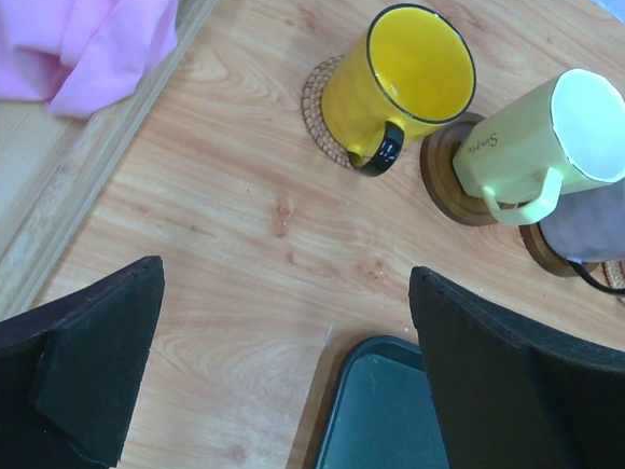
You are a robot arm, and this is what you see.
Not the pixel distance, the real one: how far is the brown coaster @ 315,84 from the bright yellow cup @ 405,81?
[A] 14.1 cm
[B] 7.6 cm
[B]
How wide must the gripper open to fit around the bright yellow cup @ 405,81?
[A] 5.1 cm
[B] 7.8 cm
[B]
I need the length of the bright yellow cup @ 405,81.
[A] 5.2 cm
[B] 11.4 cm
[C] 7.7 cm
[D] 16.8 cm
[B]
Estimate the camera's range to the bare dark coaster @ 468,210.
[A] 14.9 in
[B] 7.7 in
[A]
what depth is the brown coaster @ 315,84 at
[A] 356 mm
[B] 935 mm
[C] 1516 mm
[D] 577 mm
[A]
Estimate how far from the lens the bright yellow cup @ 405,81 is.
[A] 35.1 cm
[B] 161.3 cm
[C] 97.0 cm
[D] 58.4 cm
[A]
